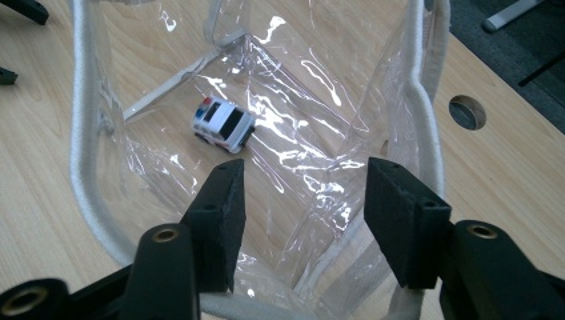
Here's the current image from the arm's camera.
I'm curious how wide the small toy car is.
5.3 centimetres
Please give distance of the bag at [324, 66] from the small toy car at [223, 123].
15.4 centimetres
